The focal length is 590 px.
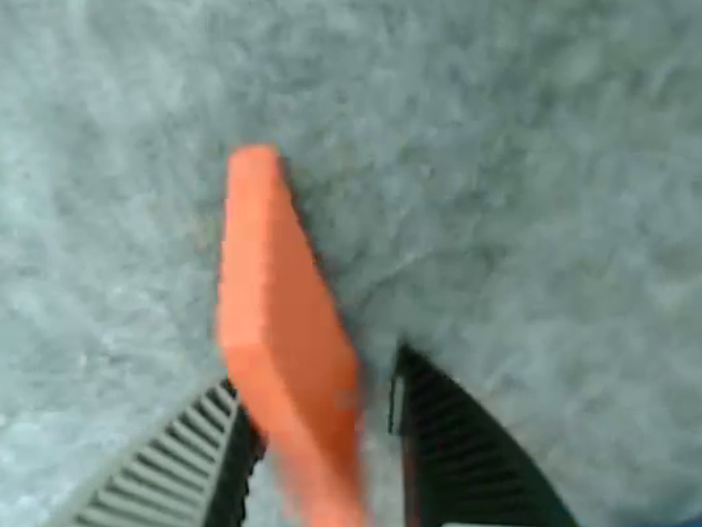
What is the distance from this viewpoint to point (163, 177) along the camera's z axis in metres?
0.104

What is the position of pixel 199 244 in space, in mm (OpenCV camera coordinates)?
(-28, -3, 108)

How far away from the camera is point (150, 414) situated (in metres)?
0.121

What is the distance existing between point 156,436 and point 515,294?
71 millimetres

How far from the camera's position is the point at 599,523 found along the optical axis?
0.460ft

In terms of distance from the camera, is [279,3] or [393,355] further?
[393,355]

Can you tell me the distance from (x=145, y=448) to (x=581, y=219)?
0.086 metres

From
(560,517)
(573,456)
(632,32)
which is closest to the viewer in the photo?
(560,517)

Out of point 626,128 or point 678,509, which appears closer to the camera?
point 626,128

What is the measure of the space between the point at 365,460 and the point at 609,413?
0.175ft

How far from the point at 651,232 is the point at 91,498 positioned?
106 mm

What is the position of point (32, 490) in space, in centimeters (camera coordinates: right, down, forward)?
(-6.9, 4.9, 12.6)

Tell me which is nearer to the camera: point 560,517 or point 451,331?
point 560,517

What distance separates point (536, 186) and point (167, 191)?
0.066 meters

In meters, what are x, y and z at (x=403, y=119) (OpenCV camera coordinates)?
(0.009, -0.025, 0.103)

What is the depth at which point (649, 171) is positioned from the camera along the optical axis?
0.110 m

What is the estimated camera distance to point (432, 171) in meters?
0.107

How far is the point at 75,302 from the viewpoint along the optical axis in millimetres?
111

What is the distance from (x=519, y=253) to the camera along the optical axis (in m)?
0.114

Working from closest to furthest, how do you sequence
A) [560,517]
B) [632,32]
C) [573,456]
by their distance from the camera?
[560,517]
[632,32]
[573,456]

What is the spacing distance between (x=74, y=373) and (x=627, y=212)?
111mm

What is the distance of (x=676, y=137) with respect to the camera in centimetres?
10.8

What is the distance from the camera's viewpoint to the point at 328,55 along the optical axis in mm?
99
